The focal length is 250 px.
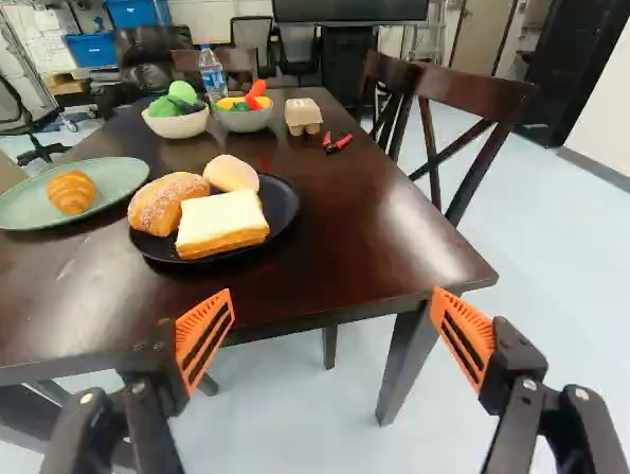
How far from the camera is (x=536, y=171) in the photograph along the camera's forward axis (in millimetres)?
2046

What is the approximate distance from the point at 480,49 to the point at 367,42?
9.683 ft

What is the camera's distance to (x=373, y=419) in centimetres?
77.7

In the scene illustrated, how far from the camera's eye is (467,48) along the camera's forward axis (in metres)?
4.245

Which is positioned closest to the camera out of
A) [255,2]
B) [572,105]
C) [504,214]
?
[504,214]

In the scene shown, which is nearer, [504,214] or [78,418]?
[78,418]

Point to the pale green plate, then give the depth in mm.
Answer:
(122, 179), 538 mm

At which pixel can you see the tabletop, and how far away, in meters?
[354, 234], 0.382 meters

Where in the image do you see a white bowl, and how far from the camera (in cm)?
(176, 125), 68.8 cm

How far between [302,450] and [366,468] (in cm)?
19.3

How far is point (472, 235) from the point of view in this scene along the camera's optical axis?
4.730ft

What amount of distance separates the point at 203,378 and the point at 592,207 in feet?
8.346

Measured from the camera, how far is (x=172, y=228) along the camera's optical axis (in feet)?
1.286

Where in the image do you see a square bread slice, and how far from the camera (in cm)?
(223, 221), 34.5 cm

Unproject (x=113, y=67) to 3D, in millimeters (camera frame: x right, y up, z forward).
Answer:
(-2208, 1863, 2916)

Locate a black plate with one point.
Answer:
(282, 206)

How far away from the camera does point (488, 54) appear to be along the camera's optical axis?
434.3cm

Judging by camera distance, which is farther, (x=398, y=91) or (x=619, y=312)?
(x=619, y=312)

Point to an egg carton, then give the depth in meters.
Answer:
[303,116], 0.691 meters

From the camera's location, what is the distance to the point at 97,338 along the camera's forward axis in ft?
0.894

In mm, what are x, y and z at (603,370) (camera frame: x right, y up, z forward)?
(1076, -499, 820)

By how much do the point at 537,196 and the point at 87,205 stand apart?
2418 millimetres

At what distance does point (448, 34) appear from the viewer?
404.2 centimetres
